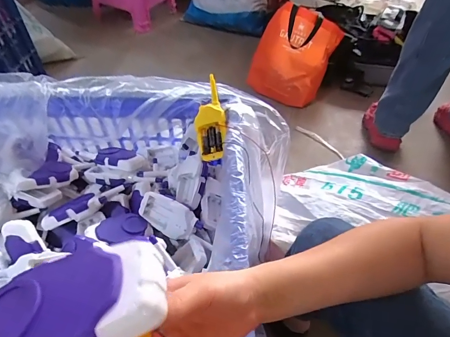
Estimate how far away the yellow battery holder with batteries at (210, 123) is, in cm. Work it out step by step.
Endpoints: (210, 74), (222, 158)
True span ≈ 16.2 cm
Span in the image = √((222 - 210)² + (158 - 74)²) = 85 px
Focal length ≈ 320 px
Depth = focal length × true span / span in the image = 320 × 16.2 / 85 = 61.0 cm
